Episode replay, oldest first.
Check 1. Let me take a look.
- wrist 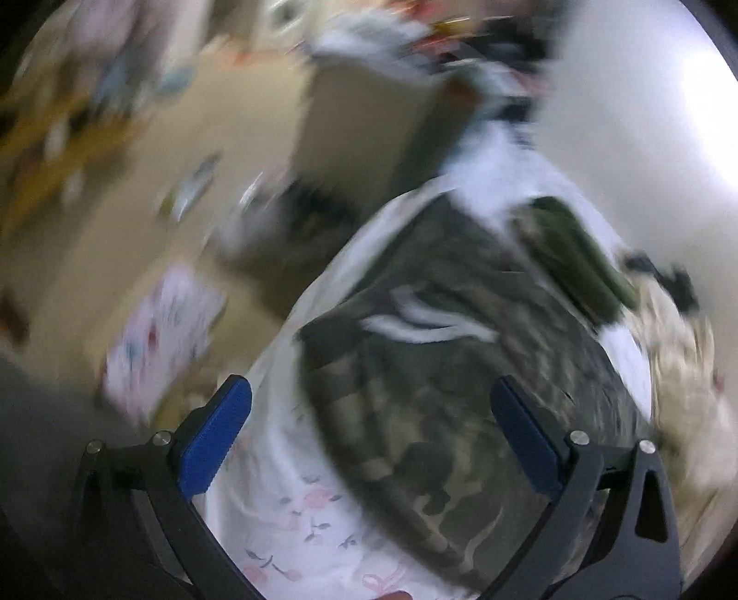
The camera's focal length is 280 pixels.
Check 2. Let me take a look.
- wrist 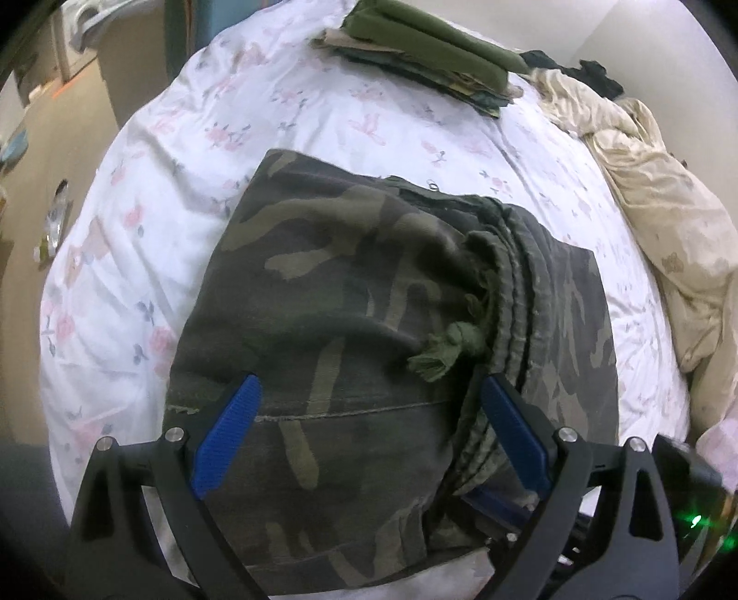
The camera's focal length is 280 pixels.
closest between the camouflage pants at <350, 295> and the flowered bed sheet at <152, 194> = camouflage pants
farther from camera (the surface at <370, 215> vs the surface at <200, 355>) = surface at <370, 215>
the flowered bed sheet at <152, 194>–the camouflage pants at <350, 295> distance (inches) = 7
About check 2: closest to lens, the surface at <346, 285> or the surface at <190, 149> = surface at <346, 285>
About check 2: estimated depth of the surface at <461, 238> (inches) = 6
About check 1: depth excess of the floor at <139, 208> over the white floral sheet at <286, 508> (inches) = 21
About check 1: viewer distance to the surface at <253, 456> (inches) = 7
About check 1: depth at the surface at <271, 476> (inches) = 6
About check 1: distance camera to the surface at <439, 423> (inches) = 10
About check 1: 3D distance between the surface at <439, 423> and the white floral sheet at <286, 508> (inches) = 6
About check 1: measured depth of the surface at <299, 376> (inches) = 8
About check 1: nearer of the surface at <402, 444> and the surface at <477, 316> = surface at <402, 444>
